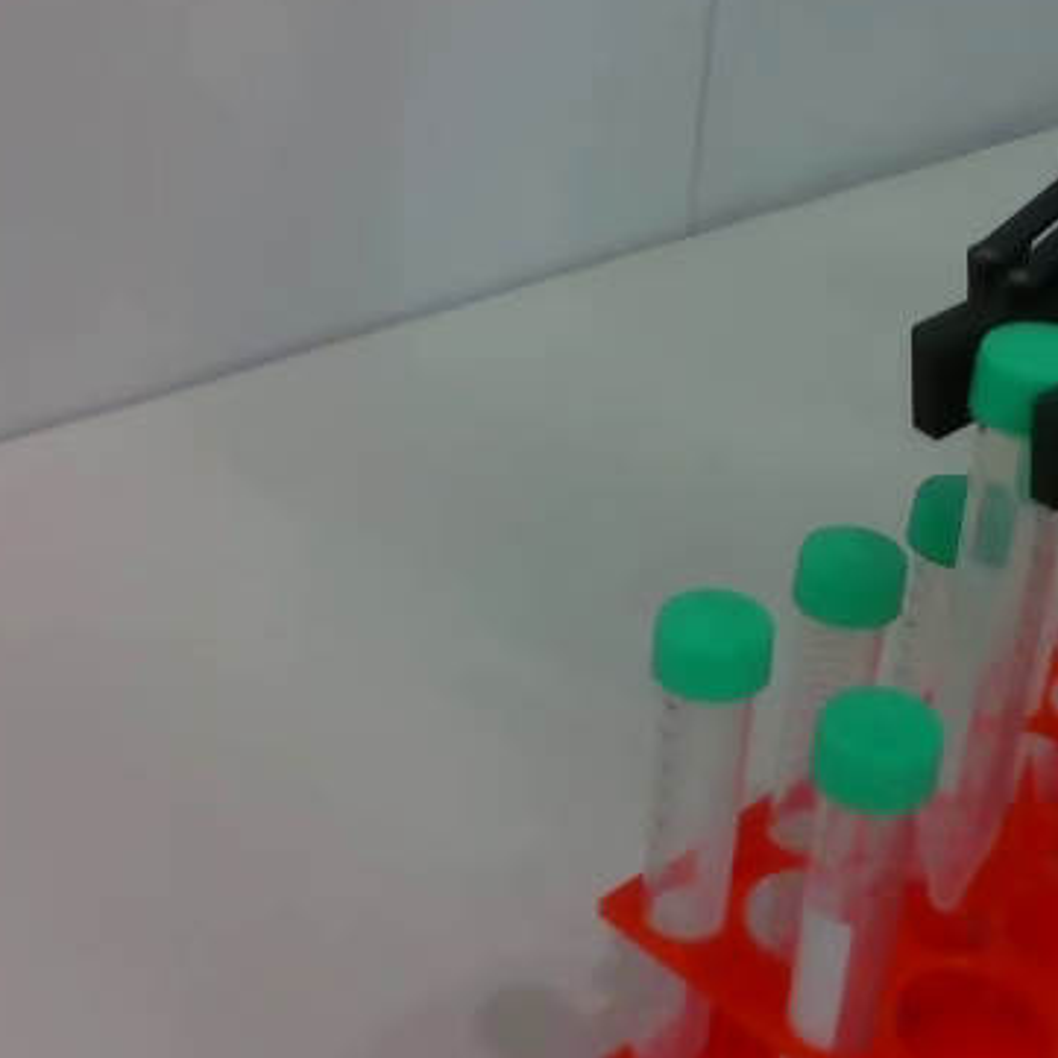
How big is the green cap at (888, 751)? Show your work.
Real size ≈ 2.0 cm
Edge pixels: (816, 751), (942, 751)
Size in pixels = 942 - 816 = 126 px
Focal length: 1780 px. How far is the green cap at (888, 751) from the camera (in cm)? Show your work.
Depth = focal length · real size / size in pixels = 1780 · 2.0 / 126 = 28.3 cm
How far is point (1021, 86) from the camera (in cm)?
100.8
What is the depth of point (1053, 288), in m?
0.34
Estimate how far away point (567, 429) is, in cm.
62.2
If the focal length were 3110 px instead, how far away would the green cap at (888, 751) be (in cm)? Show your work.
Depth = focal length · real size / size in pixels = 3110 · 2.0 / 126 = 49.4 cm
